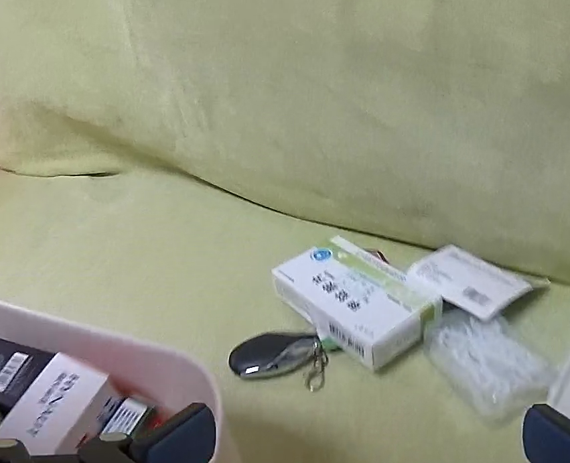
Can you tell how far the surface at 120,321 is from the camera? 43.5 cm
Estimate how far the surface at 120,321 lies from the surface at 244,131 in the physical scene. 21.6 cm
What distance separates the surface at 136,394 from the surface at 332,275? 18.6 cm
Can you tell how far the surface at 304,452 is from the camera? 28.8 cm
